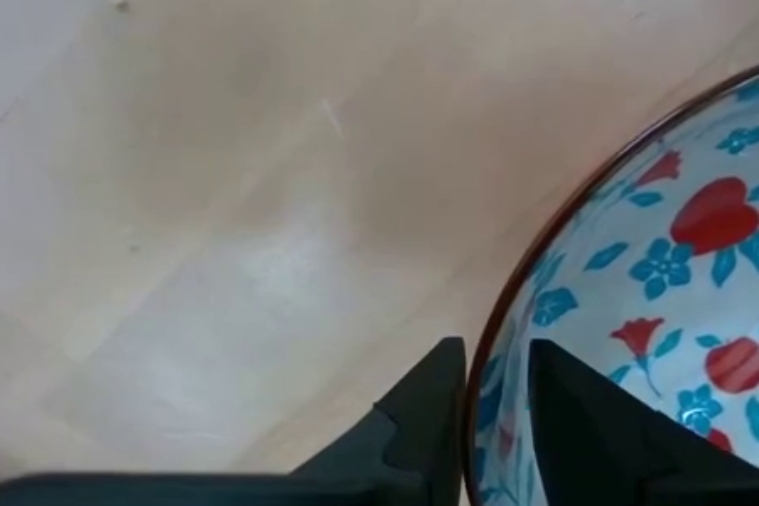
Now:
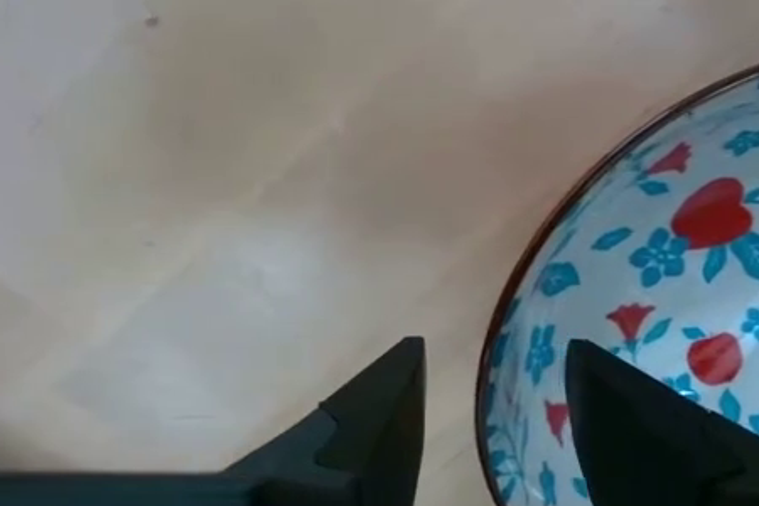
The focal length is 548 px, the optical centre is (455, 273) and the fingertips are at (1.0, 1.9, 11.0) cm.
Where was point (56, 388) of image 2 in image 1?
[41, 404]
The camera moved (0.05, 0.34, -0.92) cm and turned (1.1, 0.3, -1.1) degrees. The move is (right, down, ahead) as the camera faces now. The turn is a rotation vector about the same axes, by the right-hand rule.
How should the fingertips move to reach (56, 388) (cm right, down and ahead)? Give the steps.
Match in image 1: (41, 404)
Lens distortion: small
With the camera's turn undone = (41, 404) rotated by (-1.1, -0.3, 1.1) degrees = (32, 408)
Shift in x = 32 - 56 = -24 px
Pixels from centre = 32 - 455 = -423 px
Depth = (focal length · move right - pixels from centre · move ahead) / shift = (548 · 0.05 - (-423) · (-0.92)) / (-24) = (27.4 - 389.16) / (-24) = -361.76 / (-24) = 15.1 cm
Right of the camera ≈ -11.2 cm
Down from the camera ≈ 3.2 cm
Offset = (right, down, depth) - fingertips = (-11.2, 3.2, 15.1) - (1.0, 1.9, 11.0) = (-12.2, 1.3, 4.1) cm
Between the fingers? no
